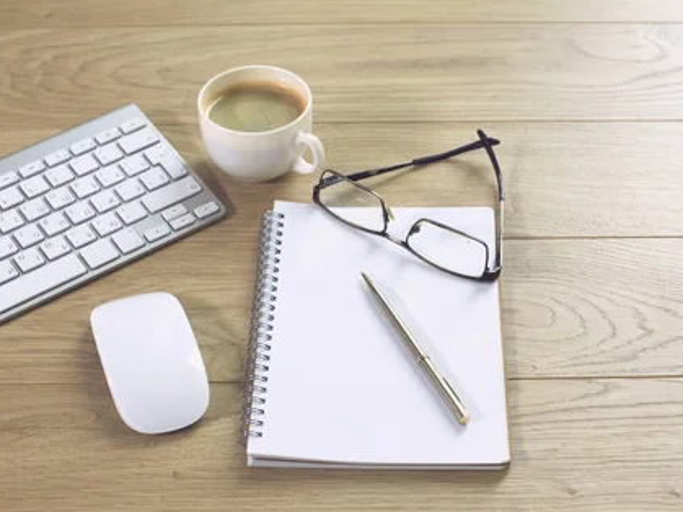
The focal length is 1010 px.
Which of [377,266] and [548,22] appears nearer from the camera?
[377,266]

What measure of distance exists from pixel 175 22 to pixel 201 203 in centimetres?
29

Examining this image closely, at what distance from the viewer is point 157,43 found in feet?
3.56

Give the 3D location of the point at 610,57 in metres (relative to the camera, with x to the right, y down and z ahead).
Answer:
(0.29, -0.21, 1.08)

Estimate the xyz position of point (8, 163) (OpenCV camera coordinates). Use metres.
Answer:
(-0.31, -0.09, 0.95)

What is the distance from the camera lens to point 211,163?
965 millimetres

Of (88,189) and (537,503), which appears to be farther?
(88,189)

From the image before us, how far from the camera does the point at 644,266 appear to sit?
0.88 meters

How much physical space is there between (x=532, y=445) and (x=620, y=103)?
42 cm

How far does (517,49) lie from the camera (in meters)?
1.08

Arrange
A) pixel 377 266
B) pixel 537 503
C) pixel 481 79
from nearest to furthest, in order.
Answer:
1. pixel 537 503
2. pixel 377 266
3. pixel 481 79

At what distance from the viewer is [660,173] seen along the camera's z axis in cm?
96

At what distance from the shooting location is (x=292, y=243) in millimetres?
891

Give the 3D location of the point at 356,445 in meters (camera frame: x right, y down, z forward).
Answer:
(0.01, 0.14, 0.76)

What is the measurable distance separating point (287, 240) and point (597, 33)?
455 millimetres

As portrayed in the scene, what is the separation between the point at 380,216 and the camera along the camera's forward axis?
92 cm

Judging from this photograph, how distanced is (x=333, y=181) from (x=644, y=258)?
29 cm

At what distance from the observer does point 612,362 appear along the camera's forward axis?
82 cm

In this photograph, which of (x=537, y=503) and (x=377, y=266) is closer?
(x=537, y=503)

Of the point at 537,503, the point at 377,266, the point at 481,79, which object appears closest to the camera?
the point at 537,503

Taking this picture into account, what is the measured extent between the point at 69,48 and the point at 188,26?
13 centimetres

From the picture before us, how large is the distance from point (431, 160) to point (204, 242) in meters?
0.23

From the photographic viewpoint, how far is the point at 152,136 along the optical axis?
971 mm
